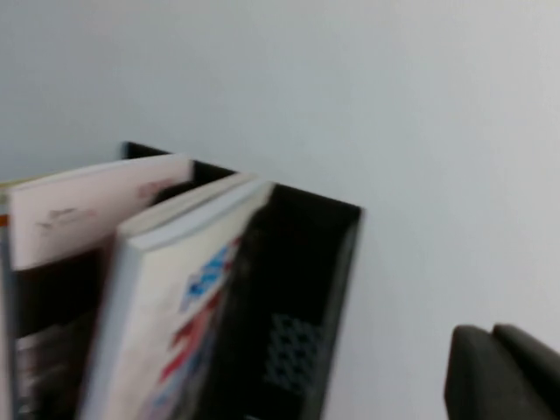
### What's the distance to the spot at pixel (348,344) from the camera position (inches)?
Roughly 18.9 inches from the viewpoint.

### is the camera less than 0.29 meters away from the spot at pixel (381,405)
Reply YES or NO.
NO

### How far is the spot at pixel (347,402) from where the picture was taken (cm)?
It's about 49.7 centimeters away.

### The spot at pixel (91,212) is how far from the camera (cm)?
Roughly 37.5 centimeters from the viewpoint.

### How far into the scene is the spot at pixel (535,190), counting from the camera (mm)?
Close to 391 millimeters.

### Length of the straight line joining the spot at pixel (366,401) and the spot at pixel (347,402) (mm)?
The distance is about 18 millimeters.

